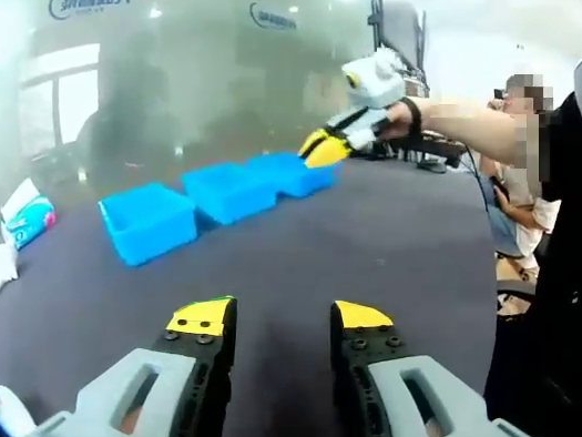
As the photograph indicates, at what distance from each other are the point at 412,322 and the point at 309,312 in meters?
0.093

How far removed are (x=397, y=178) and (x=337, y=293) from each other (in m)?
0.455

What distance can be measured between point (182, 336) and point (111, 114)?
570 mm

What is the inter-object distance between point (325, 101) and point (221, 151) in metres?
0.556

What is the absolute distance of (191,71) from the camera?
1.654 ft

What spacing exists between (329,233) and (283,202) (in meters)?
0.135

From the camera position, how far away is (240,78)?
2.043ft

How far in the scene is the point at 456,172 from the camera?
648 millimetres

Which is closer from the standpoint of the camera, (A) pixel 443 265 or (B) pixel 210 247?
(A) pixel 443 265

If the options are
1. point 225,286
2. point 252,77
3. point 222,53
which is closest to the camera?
point 225,286

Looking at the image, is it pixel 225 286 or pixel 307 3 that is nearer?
pixel 225 286

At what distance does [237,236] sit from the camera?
0.315 meters

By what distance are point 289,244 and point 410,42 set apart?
3.582 ft

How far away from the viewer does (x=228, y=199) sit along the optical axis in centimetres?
32.5

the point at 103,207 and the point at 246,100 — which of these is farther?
the point at 246,100

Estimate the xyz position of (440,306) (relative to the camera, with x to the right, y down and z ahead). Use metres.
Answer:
(0.144, 0.087, 0.182)

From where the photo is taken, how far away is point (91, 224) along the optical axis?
0.331 meters

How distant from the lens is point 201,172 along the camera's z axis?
43.5 centimetres

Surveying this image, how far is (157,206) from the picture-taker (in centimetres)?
36.4

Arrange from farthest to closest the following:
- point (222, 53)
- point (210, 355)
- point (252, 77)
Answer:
1. point (252, 77)
2. point (222, 53)
3. point (210, 355)

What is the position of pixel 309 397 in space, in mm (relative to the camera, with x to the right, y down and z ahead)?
(13, 118, 121)

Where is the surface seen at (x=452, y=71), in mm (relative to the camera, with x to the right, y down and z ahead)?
(1253, -1091, 1213)

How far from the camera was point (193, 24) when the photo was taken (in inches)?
17.34
